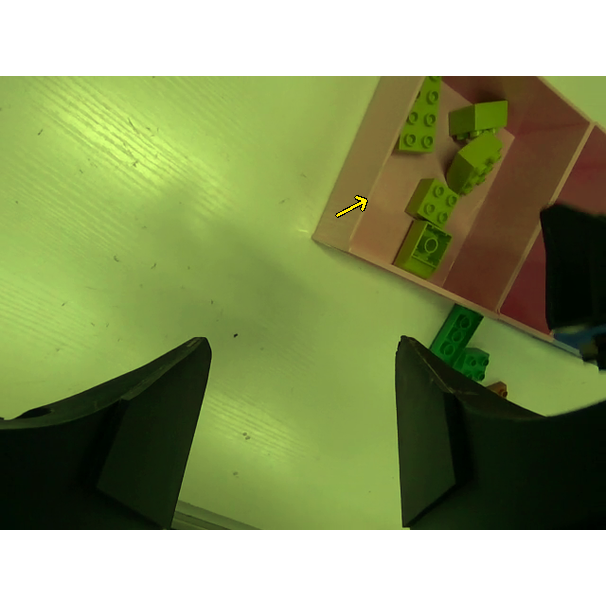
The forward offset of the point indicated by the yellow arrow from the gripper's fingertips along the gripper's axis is 12.9 centimetres.
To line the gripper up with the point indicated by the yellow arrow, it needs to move 4.6 centimetres to the right.
